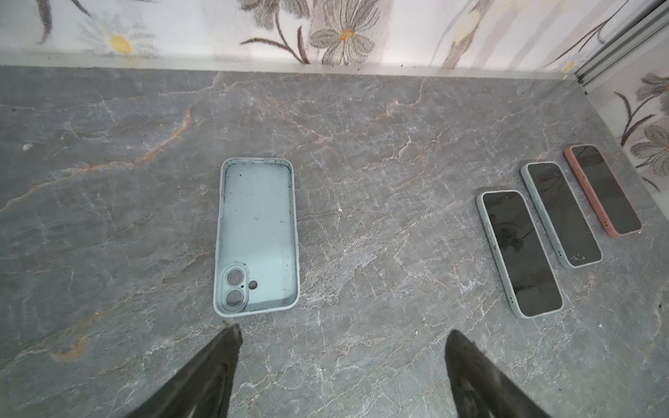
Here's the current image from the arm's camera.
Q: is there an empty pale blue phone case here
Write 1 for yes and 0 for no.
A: 1
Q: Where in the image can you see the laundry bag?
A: Not visible.
